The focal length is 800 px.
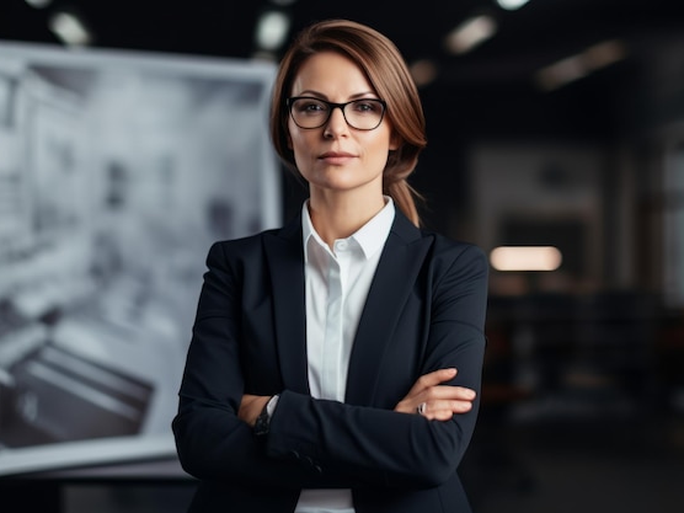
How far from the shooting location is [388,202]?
1460 mm

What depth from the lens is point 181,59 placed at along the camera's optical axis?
103 inches

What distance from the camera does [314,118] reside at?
1.31m

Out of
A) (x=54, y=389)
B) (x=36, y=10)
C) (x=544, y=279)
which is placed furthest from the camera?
(x=544, y=279)

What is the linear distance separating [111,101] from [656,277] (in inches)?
417

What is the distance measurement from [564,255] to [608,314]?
456 centimetres

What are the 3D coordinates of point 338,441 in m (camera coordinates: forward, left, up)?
(1.25, 0.00, -0.29)

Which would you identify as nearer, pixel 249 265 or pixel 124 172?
pixel 249 265

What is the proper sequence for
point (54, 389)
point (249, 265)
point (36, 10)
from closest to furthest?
point (249, 265) → point (54, 389) → point (36, 10)

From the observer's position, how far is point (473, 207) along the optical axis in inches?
525

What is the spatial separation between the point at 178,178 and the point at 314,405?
4.98 ft

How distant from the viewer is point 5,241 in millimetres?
2371

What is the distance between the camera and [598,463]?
607 cm

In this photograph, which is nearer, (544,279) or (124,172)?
(124,172)

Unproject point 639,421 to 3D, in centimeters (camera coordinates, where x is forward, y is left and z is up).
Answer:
(781, -288, -160)

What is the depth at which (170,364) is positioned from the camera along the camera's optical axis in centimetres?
257

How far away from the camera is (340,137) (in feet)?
4.23

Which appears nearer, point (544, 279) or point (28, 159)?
point (28, 159)

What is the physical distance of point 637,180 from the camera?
1242 centimetres

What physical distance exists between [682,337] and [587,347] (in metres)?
1.21

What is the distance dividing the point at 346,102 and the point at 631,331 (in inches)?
318

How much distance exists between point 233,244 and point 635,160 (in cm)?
1212

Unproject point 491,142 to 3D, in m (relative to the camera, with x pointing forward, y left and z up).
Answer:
(13.31, -2.47, 1.89)
